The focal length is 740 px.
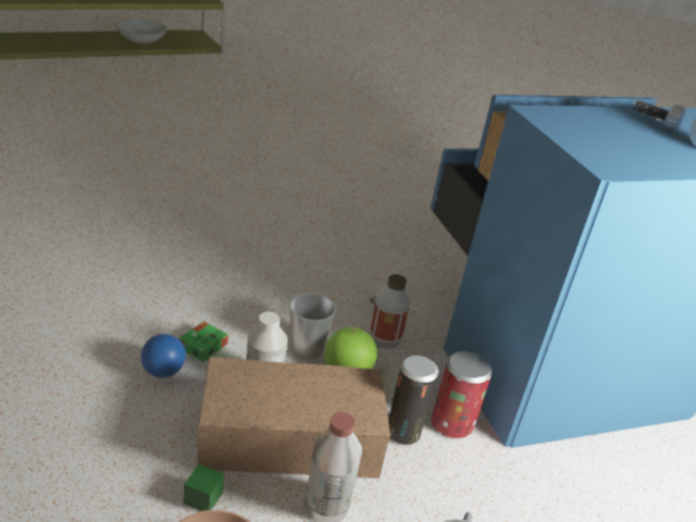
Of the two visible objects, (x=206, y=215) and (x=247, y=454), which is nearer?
(x=247, y=454)

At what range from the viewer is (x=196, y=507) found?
3.077 ft

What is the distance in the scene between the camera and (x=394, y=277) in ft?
4.001

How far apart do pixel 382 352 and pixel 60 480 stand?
540 mm

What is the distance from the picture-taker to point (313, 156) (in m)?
1.865

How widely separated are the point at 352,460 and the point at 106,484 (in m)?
0.327

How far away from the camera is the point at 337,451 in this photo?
88.8 cm

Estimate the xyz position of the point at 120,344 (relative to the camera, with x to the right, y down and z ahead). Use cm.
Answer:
(-36.5, 13.3, 117.9)

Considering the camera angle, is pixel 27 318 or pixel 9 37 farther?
pixel 9 37

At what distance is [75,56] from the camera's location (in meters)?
2.208

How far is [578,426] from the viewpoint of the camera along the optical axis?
44.38 inches

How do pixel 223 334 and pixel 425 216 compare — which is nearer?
pixel 223 334

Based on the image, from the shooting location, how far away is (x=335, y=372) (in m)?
1.065

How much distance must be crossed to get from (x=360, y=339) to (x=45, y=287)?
562mm

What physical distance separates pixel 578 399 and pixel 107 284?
32.02 inches

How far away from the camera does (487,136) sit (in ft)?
3.791

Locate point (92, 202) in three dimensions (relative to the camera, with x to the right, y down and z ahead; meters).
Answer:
(-0.530, -0.121, 1.529)
